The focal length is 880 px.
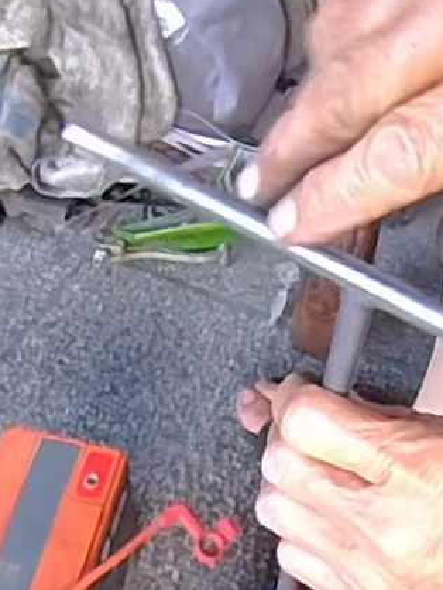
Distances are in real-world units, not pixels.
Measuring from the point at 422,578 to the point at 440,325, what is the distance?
0.08m

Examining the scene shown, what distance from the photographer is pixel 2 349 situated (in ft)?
2.50

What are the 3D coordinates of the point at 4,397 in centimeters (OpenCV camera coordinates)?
(-18.3, 8.6, 73.0)

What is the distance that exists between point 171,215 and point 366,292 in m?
0.61

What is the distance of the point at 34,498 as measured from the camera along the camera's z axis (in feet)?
1.60

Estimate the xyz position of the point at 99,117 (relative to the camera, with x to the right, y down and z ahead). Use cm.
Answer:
(-12.0, -17.3, 86.5)

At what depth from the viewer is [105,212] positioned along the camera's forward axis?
0.85 meters

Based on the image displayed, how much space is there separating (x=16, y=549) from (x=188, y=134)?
20.75 inches

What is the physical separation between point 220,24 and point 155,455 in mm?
396

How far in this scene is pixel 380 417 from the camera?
0.857ft

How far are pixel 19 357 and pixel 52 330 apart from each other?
40 mm

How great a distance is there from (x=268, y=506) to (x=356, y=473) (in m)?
0.04

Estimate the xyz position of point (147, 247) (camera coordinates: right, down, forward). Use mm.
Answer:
(-69, -43, 813)

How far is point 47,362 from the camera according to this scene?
75.3cm

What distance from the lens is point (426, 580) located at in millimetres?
256

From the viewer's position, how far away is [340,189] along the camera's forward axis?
212mm

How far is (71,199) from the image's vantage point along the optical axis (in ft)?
2.68

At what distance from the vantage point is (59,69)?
853 millimetres
